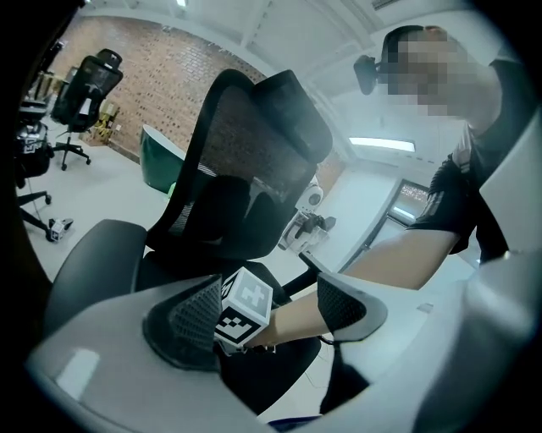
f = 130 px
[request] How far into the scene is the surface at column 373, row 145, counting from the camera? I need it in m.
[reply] 1.658
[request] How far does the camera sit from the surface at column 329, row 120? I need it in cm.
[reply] 221.6
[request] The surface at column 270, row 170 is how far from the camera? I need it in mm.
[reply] 423
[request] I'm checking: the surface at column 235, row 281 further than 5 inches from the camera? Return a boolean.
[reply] true
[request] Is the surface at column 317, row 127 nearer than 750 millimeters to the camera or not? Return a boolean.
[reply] true
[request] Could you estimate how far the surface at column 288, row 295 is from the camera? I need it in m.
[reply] 0.492
